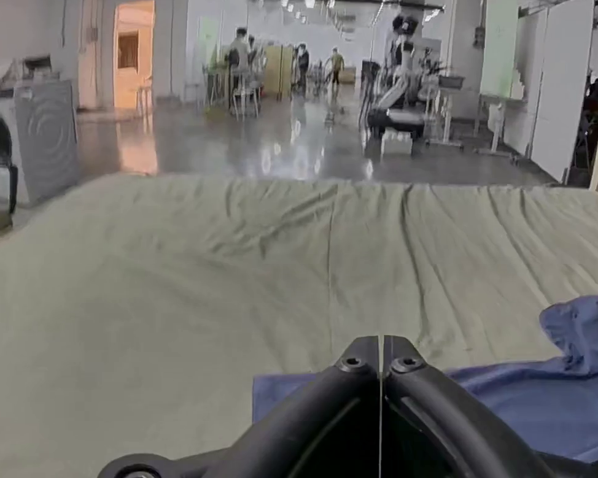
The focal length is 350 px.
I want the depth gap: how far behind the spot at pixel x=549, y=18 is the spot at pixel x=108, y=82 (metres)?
4.02

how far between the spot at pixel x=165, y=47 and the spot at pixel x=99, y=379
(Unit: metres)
7.50

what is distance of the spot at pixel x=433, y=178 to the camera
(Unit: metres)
2.80

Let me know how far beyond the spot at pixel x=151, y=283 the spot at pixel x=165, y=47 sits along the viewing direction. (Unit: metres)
5.60

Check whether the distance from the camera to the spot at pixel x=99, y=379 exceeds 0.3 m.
yes

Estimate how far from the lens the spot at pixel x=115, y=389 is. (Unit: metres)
0.42

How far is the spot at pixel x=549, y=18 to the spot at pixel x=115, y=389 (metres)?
4.12

